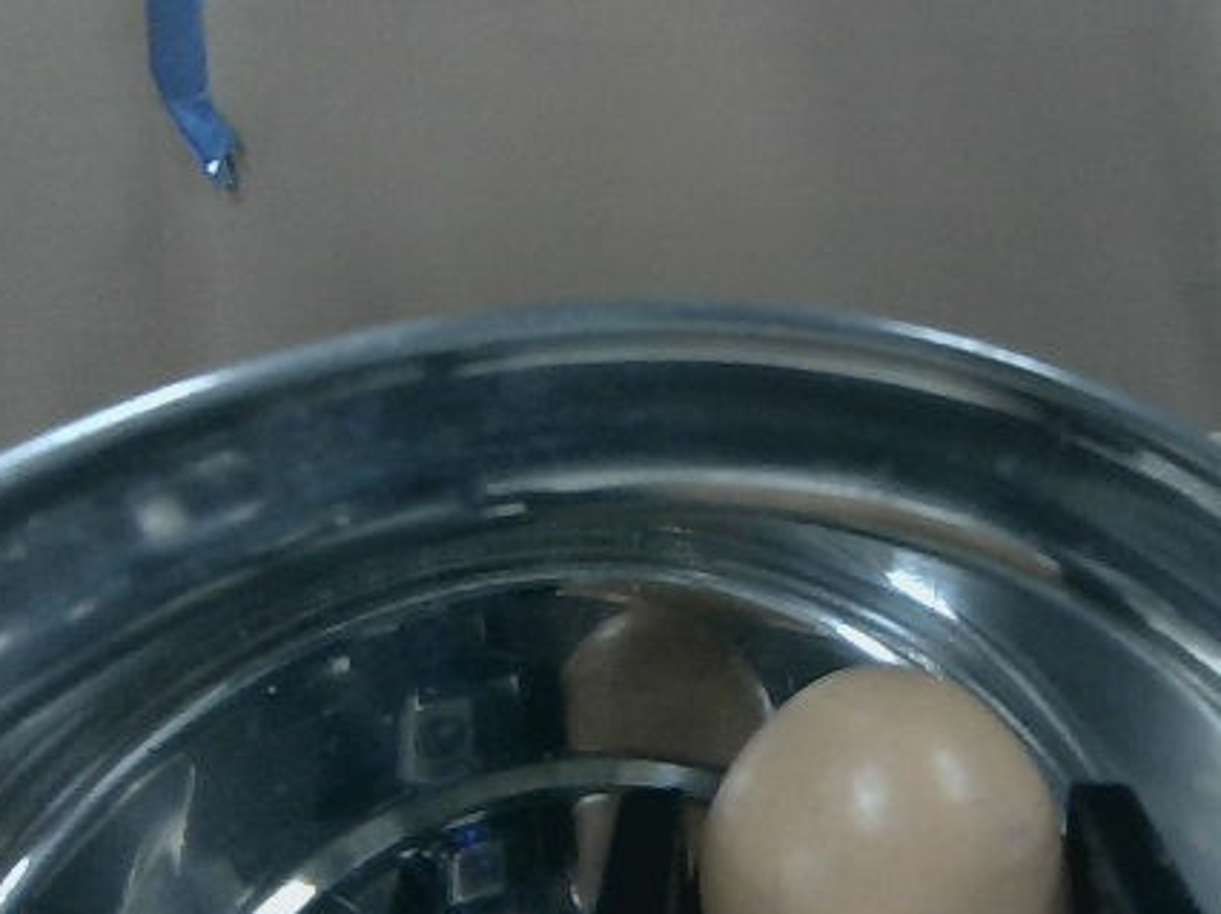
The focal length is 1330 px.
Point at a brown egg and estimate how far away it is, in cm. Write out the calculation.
Position in the image: (881, 860)
Edge pixels: (700, 872), (1064, 872)
Apparent span = 1064 - 700 = 364 px
Real span ≈ 3.8 cm
Distance = focal length · real span / apparent span = 1330 · 3.8 / 364 = 13.9 cm
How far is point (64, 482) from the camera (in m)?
0.11
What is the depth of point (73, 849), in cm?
15.0
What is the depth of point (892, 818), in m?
0.13
